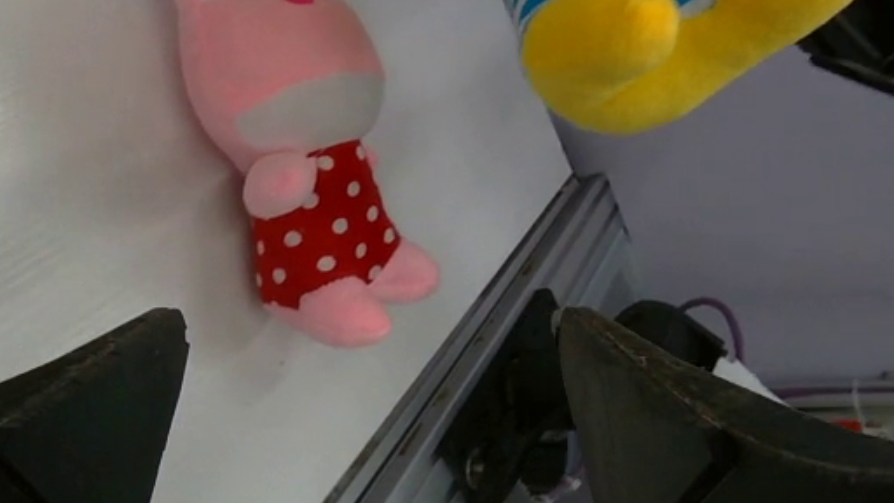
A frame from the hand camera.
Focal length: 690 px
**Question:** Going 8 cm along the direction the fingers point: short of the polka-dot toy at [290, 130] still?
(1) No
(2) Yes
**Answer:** 2

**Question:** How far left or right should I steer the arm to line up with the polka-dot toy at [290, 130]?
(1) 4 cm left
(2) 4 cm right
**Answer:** 1

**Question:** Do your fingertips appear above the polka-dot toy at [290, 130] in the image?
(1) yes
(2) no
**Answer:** 2

